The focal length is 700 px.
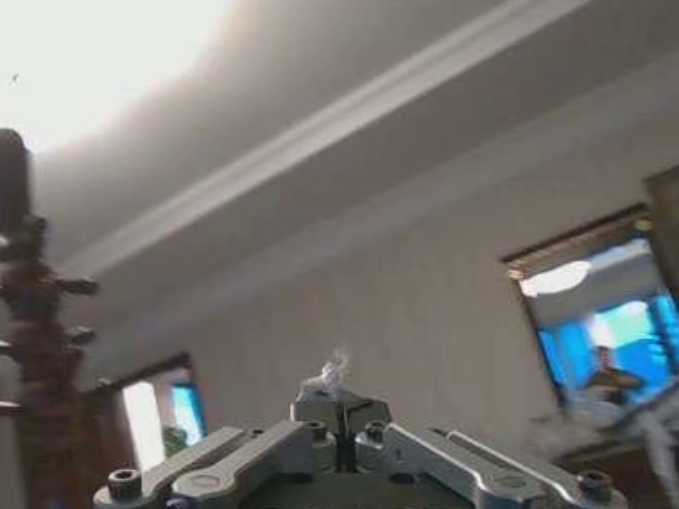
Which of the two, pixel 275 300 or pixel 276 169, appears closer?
pixel 276 169

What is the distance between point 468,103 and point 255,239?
160.2cm

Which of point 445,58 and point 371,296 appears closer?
point 445,58

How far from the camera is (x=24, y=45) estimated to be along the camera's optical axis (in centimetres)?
213.0

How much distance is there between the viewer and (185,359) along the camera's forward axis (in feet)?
16.185

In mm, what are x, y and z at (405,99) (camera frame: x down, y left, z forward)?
(-665, -283, 3028)

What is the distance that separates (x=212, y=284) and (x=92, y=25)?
9.358ft

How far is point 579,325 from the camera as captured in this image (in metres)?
3.499

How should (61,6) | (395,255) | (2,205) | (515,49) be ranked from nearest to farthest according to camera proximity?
(2,205) → (61,6) → (515,49) → (395,255)

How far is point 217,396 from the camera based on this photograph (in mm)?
4753

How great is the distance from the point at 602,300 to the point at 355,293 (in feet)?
4.626

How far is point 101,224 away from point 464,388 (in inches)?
84.18

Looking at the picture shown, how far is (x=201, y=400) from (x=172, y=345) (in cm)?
47.0

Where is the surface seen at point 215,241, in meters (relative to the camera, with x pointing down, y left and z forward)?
(-0.078, 0.720, 4.068)

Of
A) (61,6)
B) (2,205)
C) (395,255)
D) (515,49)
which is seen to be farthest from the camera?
(395,255)

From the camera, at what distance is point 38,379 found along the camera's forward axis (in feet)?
3.237

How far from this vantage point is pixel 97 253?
12.954 feet

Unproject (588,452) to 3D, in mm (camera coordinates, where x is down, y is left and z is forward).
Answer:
(849, -1064, 3058)

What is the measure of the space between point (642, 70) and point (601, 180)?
1.813 ft

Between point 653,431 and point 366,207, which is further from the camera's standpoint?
point 366,207

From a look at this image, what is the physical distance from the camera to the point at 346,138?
3.231m

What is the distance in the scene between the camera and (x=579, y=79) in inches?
132.30

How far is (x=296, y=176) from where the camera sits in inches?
137.18
